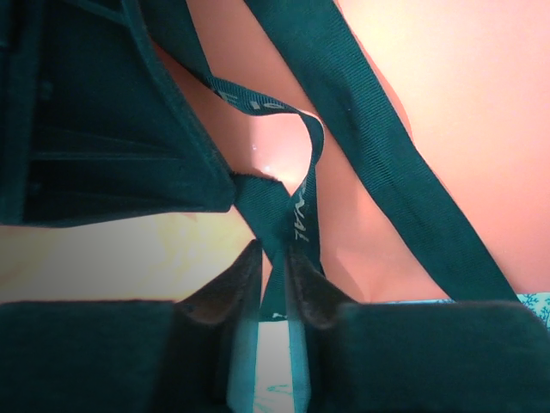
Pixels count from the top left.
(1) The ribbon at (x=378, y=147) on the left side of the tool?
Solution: No.
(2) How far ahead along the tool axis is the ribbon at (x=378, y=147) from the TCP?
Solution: Estimated 2.6 cm.
